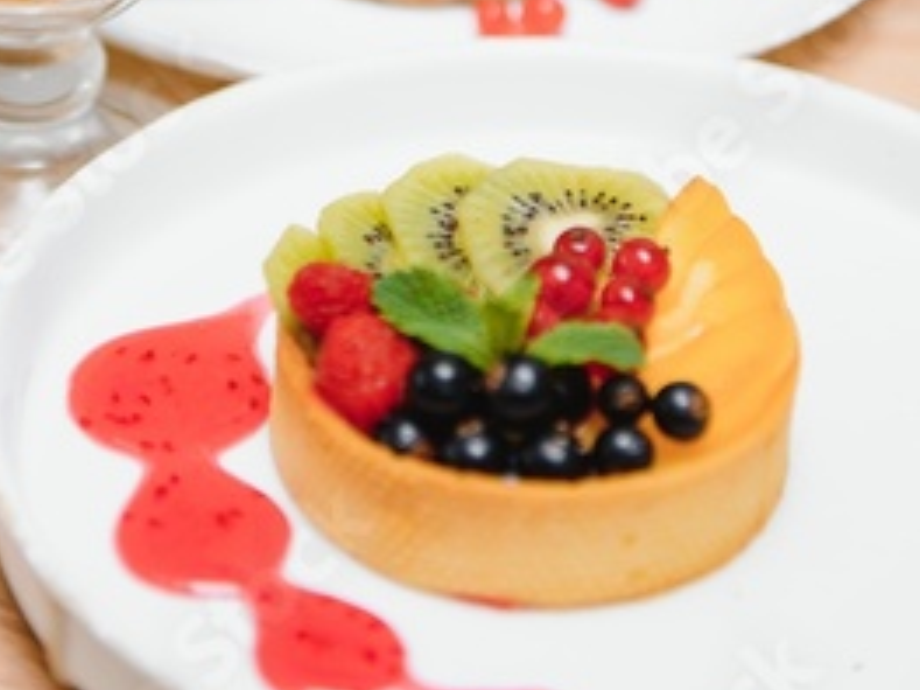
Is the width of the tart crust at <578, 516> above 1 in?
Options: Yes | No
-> Yes
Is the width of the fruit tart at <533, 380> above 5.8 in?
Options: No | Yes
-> No
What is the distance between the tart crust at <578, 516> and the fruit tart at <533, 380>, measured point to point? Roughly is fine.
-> 1 in
